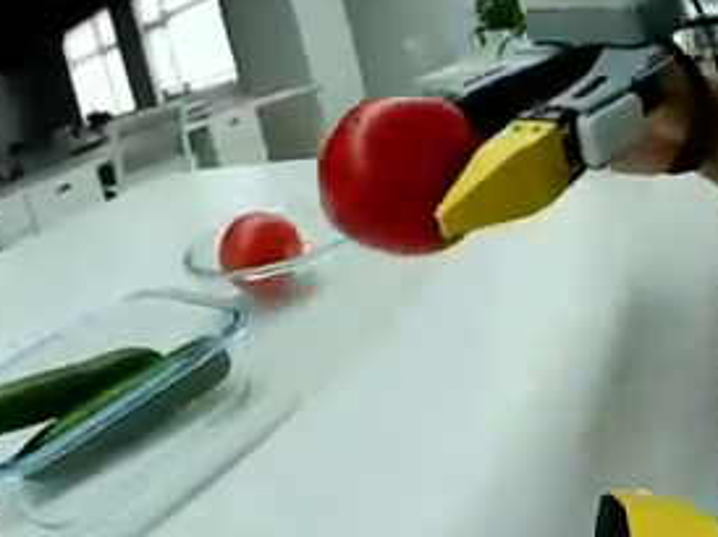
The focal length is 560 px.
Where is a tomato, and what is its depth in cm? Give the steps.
Position in the image: (394, 155)
Endpoints: (367, 245), (416, 98)
Size in pixels = sqrt((416 - 367)**2 + (245 - 98)**2) = 155 px
True size ~ 5.8 cm
Distance from the camera = focal length * true size / size in pixels = 560 * 5.8 / 155 = 21.0 cm
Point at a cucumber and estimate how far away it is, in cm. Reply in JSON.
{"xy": [32, 399], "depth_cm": 30.2}
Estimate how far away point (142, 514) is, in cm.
26.2
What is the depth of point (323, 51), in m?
4.39
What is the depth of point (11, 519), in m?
0.27
